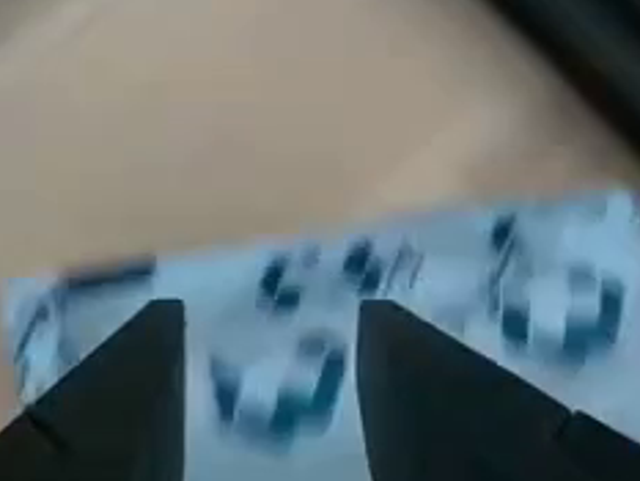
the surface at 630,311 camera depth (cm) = 14.6
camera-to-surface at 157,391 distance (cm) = 7.8
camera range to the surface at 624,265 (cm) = 14.9
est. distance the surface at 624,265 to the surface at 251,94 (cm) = 7.9
